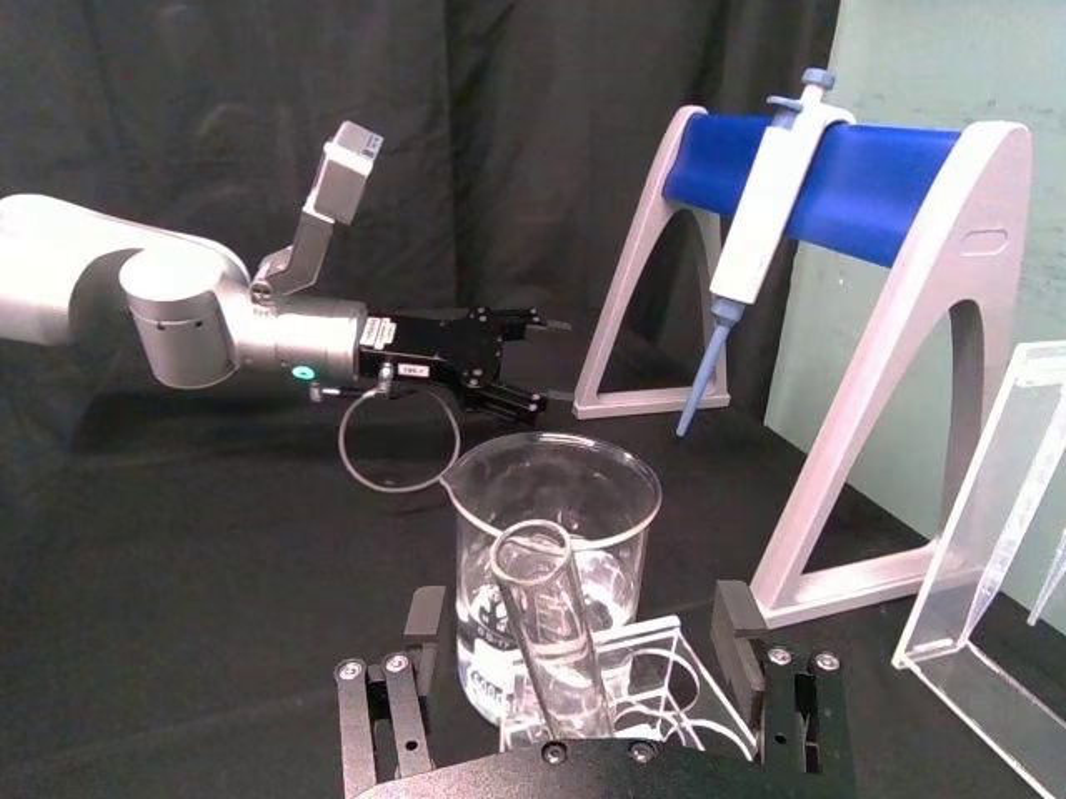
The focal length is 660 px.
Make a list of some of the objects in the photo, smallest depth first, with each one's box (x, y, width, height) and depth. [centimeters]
- clear acrylic box: [893, 341, 173, 456], 29.8 cm
- glass beaker: [441, 433, 220, 291], 32.5 cm

